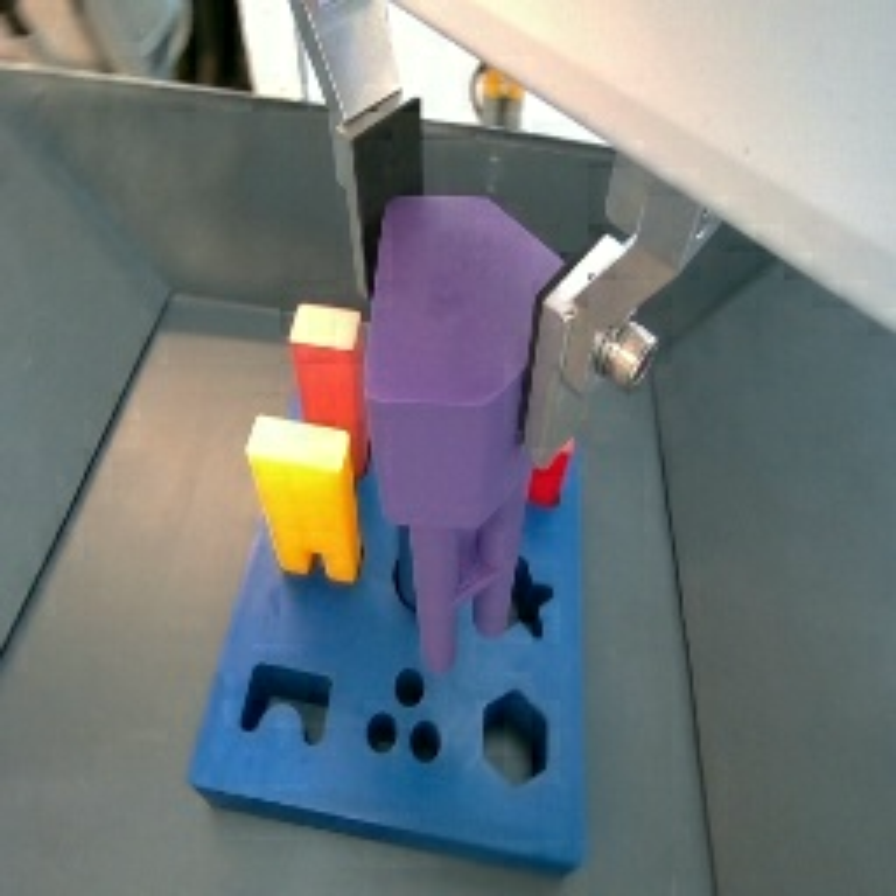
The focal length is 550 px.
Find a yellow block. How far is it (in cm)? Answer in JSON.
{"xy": [302, 474], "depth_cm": 29.6}
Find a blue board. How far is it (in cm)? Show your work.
Position in the image: (467, 736)
Edge pixels: (218, 666), (579, 666)
Size in pixels = 579 - 218 = 361 px
True size ≈ 22.9 cm
Depth = focal length * true size / size in pixels = 550 * 22.9 / 361 = 34.9 cm
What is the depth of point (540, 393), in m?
0.12
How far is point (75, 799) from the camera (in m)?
0.34
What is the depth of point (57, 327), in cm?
46.3
